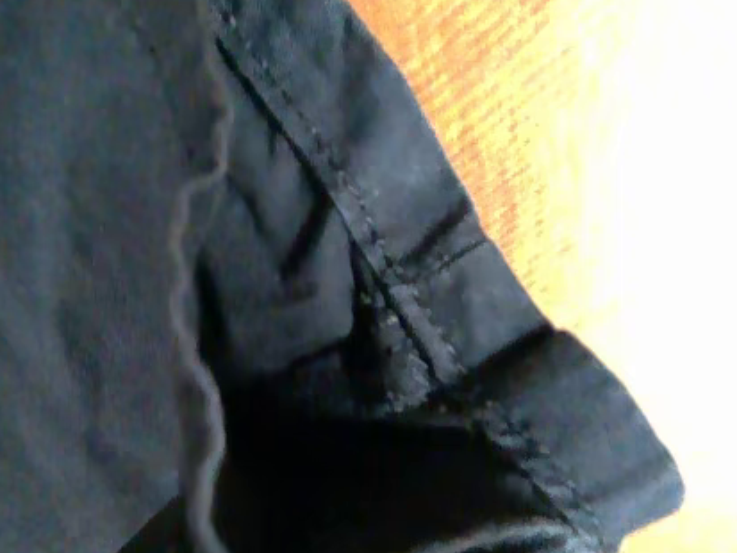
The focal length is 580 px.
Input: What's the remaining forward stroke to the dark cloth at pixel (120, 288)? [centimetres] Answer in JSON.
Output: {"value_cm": 1.2}
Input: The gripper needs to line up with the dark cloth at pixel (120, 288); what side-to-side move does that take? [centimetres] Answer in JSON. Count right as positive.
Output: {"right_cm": -2.6}
